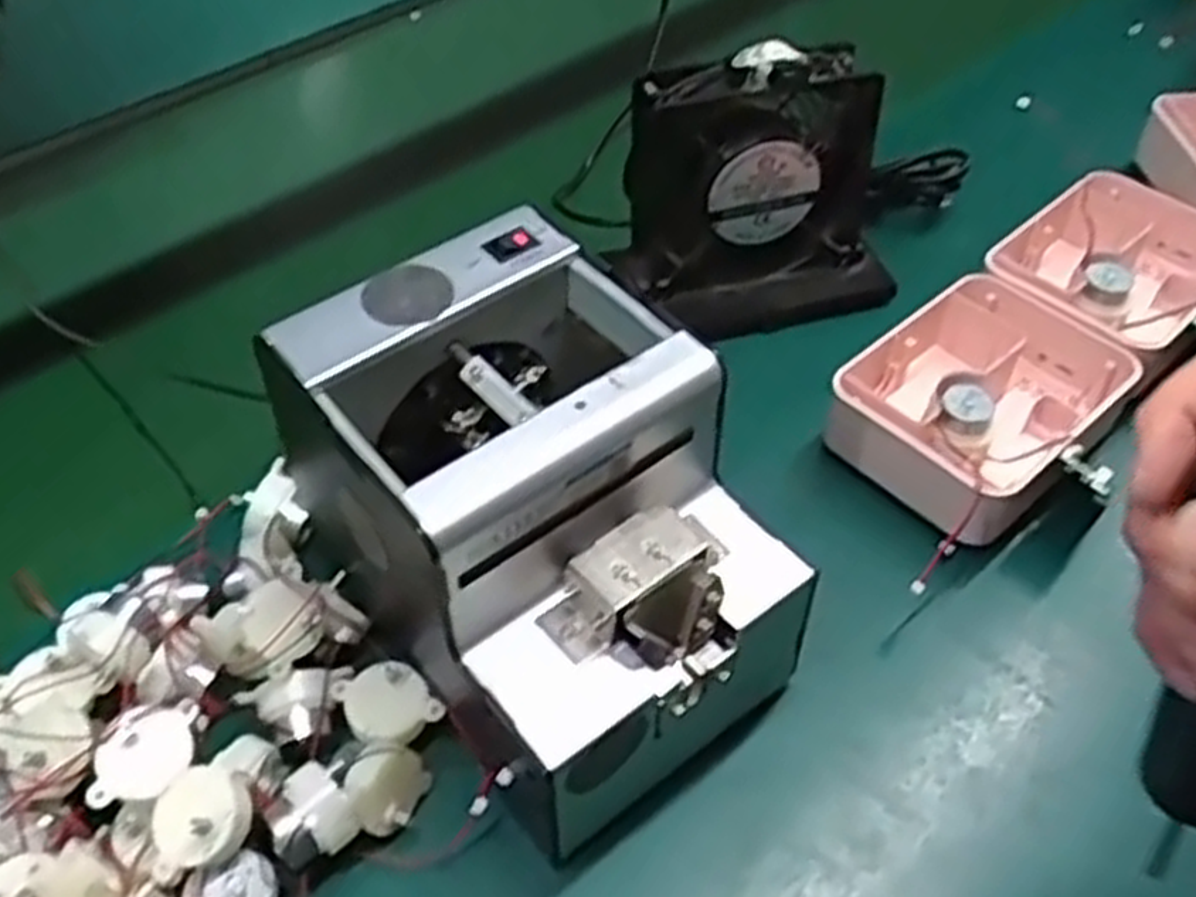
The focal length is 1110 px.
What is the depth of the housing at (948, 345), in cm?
54.6
